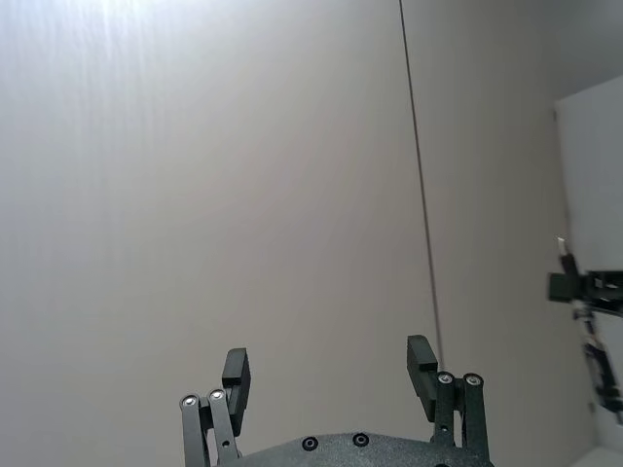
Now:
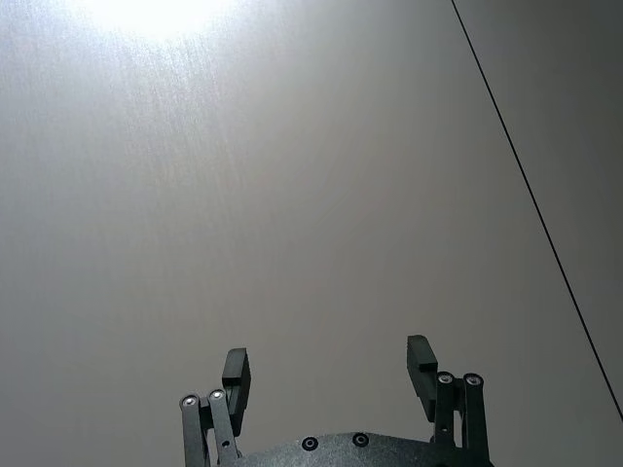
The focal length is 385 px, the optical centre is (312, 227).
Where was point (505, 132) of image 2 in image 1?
[411, 99]
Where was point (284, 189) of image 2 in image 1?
[164, 75]
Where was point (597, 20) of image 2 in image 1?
[519, 29]
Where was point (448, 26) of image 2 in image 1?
out of view
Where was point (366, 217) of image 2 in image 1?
[249, 133]
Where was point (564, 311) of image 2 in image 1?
[420, 277]
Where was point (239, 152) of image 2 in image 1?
[121, 19]
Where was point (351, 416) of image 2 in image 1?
[181, 325]
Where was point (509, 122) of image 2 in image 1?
[418, 90]
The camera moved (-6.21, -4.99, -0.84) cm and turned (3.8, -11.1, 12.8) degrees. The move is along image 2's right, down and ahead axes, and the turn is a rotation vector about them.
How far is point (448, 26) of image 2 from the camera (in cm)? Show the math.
Same point in image 1: out of view, so can't triangulate
Depth by eye ≈ 50.6 cm
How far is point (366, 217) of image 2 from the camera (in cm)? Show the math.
Same point in image 1: (249, 133)
Lens distortion: small
With the camera's turn undone = (249, 133) rotated by (-3.8, 11.1, -12.8) degrees = (308, 168)
Disparity in x = 308 - 366 = -58 px
Pixels from centre = 308 - 312 = -4 px
Depth = (focal length × move right - pixels from centre × move ahead) / disparity = (385 × (-6.21) - (-4) × (-0.84)) / (-58) = (-2390.85 - 3.36) / (-58) = -2394.21 / (-58) = 41.3 cm
